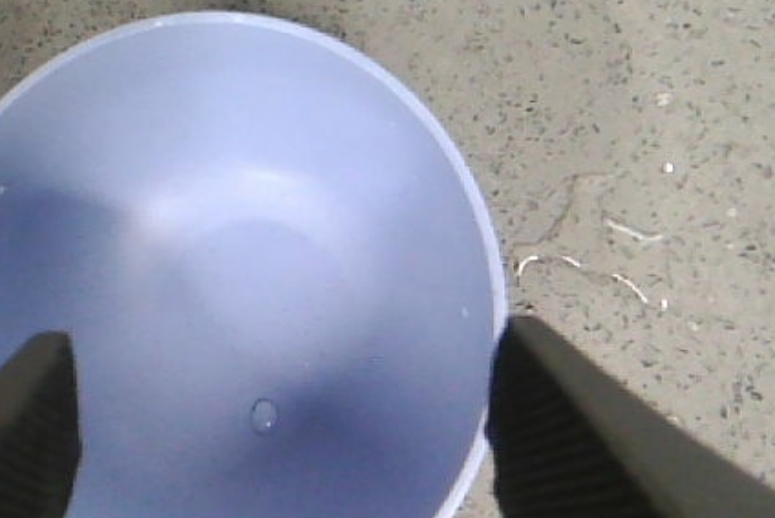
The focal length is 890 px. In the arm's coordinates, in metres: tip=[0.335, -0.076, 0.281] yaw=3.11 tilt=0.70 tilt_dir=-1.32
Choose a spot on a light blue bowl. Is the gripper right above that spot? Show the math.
Light blue bowl: at (211, 193)
Spot straight below the gripper: (405, 404)
Offset right in the picture ≈ -0.060 m
Offset up in the picture ≈ 0.067 m
Picture right, in the arm's axes = (cos(yaw), sin(yaw)) = (cos(3.11), sin(3.11)) = (-1.000, 0.032)
Picture up, in the arm's axes = (-sin(yaw), cos(yaw)) = (-0.032, -1.000)
Move = offset right × picture right + offset up × picture up = -0.060 × (-1.000, 0.032) + 0.067 × (-0.032, -1.000) = (0.058, -0.069) m
Target = tip + move = (0.335, -0.076) + (0.058, -0.069) = (0.393, -0.145) m
Distance to move = √(0.058² + (-0.069)²) = 0.090 m
Lined up (within 0.02 m)? 0.090 ≥ 0.02, so no
